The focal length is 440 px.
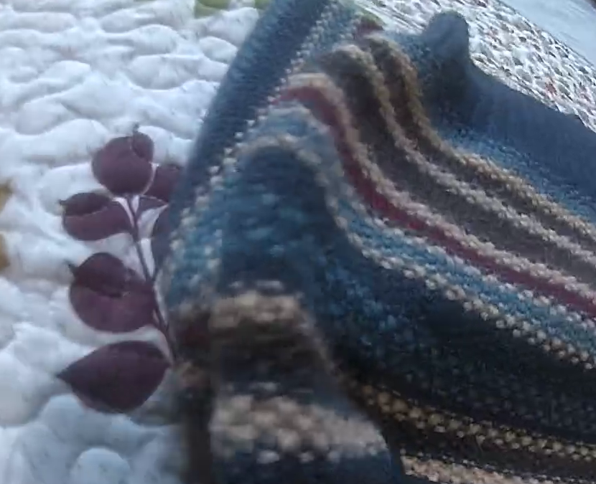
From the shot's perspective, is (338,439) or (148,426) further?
(148,426)

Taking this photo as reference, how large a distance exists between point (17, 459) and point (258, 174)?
0.324ft

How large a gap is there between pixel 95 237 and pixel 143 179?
2.7cm

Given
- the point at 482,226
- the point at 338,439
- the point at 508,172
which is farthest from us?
the point at 508,172

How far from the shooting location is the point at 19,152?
0.431 ft

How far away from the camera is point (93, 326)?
0.12m

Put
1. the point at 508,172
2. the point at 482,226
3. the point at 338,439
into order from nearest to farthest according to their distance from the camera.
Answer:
the point at 338,439 → the point at 482,226 → the point at 508,172

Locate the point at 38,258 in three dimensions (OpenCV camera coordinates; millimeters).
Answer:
(-79, 1, 118)

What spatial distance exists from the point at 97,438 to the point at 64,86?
0.427 ft

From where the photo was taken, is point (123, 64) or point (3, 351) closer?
point (3, 351)

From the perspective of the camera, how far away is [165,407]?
4.53 inches

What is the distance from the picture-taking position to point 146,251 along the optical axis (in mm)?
133

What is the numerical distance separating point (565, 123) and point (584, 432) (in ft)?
0.55

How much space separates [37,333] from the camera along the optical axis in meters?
0.11

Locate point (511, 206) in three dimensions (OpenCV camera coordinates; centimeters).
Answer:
(8.5, -1.7, 16.3)

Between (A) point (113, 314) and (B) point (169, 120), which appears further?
(B) point (169, 120)

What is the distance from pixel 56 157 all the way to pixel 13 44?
0.08 m

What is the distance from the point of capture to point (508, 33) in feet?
1.08

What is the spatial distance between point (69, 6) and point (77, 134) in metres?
0.09

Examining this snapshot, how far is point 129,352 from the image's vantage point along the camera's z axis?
118mm

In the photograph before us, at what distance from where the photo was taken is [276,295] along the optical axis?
8.3 cm

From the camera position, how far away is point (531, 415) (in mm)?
124

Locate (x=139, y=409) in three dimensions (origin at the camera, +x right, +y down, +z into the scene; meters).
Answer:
(-0.045, 0.045, 0.112)
